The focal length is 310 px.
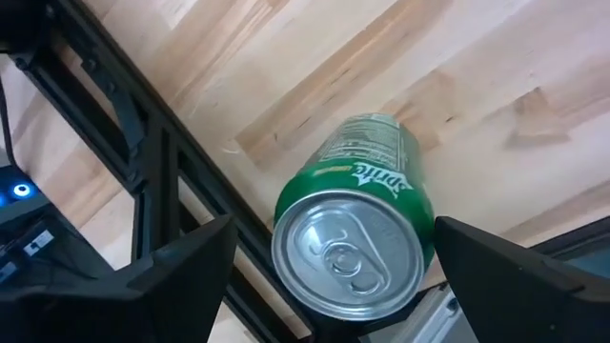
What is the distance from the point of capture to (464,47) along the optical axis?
178mm

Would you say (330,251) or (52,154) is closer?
(330,251)

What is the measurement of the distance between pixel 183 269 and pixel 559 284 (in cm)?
7.9

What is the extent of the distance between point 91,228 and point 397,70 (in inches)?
12.61

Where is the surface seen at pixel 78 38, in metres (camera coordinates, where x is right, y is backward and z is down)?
(-0.164, -0.218, -0.097)

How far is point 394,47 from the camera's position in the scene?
18.7 centimetres

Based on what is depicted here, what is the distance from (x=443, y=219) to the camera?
0.331 ft

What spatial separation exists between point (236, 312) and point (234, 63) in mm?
206

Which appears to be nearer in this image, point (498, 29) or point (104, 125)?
point (498, 29)

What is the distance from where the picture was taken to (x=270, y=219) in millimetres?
253

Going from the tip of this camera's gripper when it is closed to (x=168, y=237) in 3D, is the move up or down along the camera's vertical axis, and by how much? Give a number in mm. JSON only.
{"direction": "down", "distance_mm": 20}

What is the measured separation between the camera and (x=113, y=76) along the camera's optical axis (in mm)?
222

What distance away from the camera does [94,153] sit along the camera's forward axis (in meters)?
0.268

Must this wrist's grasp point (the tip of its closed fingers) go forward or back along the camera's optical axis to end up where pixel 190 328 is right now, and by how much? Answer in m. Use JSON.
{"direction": "back", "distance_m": 0.035}

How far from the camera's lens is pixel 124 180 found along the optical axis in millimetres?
249

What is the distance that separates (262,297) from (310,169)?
201 millimetres

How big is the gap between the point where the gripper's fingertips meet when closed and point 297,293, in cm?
2.8

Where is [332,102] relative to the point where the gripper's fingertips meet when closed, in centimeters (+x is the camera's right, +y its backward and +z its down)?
(0.6, -9.8, -6.7)

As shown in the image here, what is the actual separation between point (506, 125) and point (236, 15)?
0.185 m

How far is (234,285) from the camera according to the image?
0.865 ft

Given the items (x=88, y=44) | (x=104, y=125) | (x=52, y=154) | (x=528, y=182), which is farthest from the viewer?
(x=52, y=154)

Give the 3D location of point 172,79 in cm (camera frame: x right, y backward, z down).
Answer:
(-10.1, -22.9, -7.1)

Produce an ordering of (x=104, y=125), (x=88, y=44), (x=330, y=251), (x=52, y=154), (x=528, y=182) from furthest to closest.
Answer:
1. (x=52, y=154)
2. (x=104, y=125)
3. (x=88, y=44)
4. (x=528, y=182)
5. (x=330, y=251)

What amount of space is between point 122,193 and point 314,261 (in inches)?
9.57

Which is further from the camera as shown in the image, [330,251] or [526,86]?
[526,86]

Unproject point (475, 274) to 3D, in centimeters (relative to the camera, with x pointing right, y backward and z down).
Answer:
(4.5, -8.3, 2.7)

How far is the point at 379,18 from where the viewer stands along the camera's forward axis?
0.602ft
